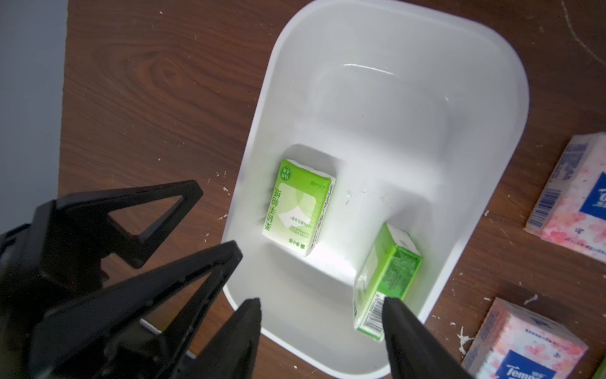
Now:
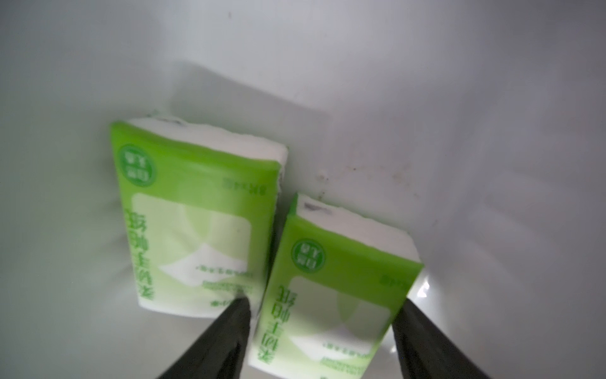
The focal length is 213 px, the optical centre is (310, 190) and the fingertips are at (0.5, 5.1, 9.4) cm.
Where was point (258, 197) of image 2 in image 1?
[321, 190]
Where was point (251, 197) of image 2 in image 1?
[318, 189]
